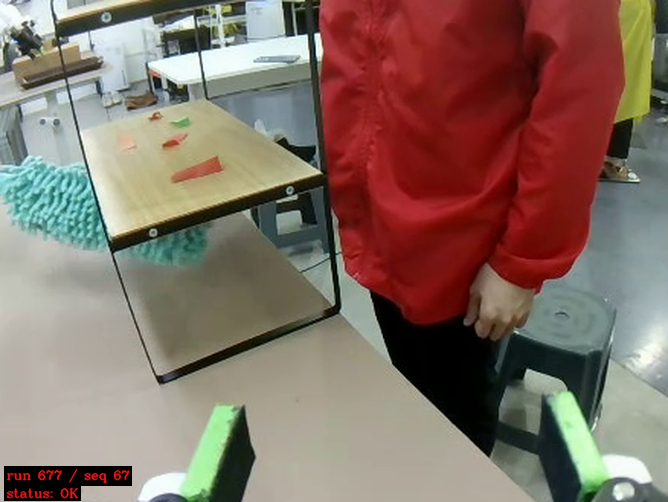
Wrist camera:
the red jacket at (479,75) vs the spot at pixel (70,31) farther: the red jacket at (479,75)
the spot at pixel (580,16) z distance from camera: 43.5 cm
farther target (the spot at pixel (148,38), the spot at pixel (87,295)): the spot at pixel (148,38)
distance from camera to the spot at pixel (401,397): 47.6 cm
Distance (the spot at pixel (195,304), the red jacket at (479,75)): 40.6 cm
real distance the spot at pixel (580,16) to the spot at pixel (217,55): 196.4 cm
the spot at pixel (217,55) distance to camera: 216.3 cm
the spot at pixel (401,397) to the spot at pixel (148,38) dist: 579.8 cm
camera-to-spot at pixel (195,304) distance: 62.8 cm
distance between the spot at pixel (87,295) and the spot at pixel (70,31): 40.1 cm
